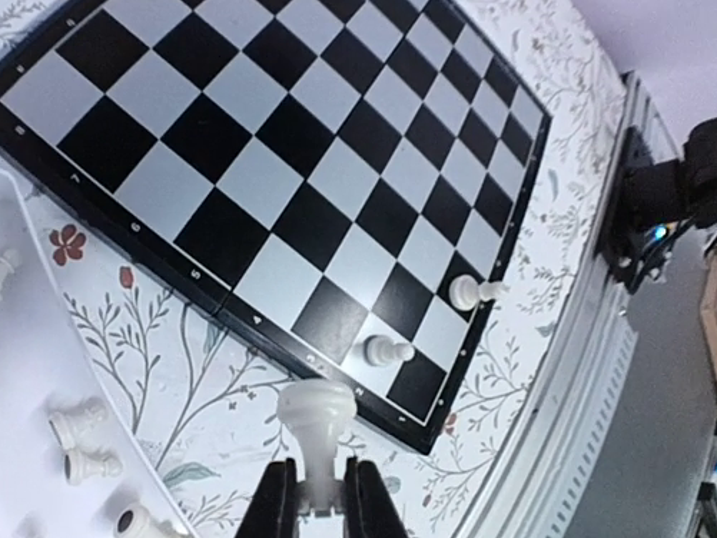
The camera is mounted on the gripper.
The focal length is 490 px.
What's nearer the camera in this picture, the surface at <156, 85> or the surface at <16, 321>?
surface at <16, 321>
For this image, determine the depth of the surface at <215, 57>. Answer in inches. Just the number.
8.1
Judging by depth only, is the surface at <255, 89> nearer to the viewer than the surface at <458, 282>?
yep
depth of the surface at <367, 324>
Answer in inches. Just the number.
9.4
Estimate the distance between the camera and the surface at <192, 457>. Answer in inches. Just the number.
7.8
